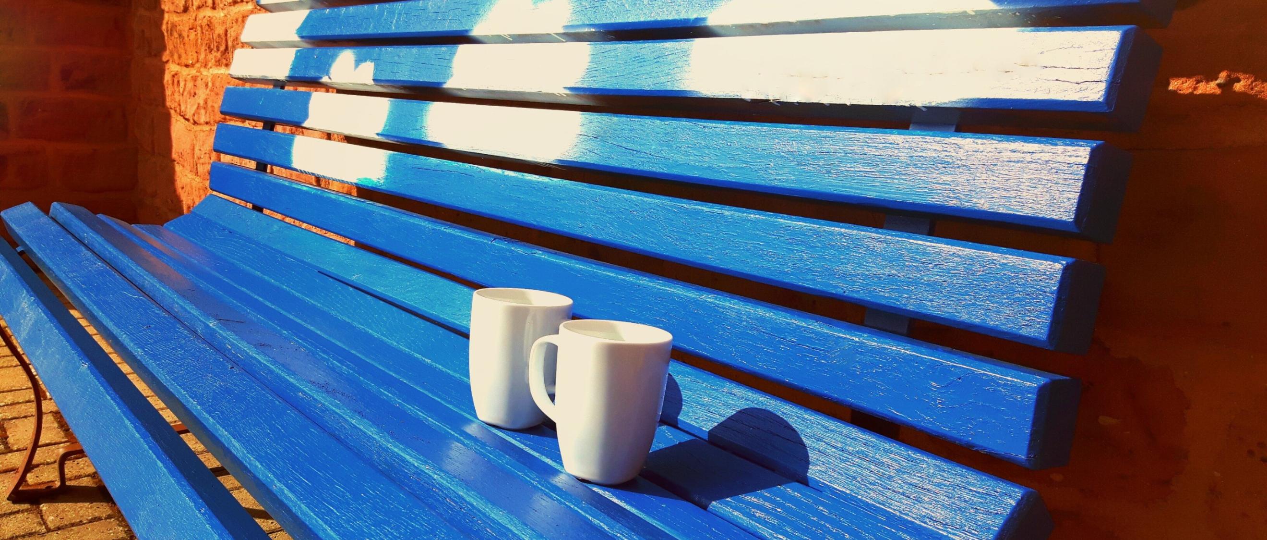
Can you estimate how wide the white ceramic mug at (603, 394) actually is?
0.090 m

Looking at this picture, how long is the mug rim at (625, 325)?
0.083 m

